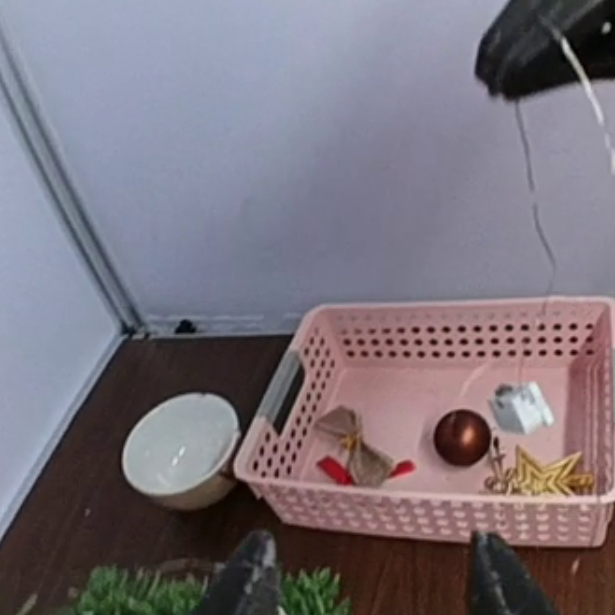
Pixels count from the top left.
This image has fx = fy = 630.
Toward the white bowl seen at (178, 449), the dark red ball seen at (460, 432) needs a camera-frame move of 25.8 cm left, 4.6 cm down and 7.4 cm forward.
If the small white tag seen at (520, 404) were picked up and set down at the white bowl seen at (178, 449), it would have traveled across the image to the left.
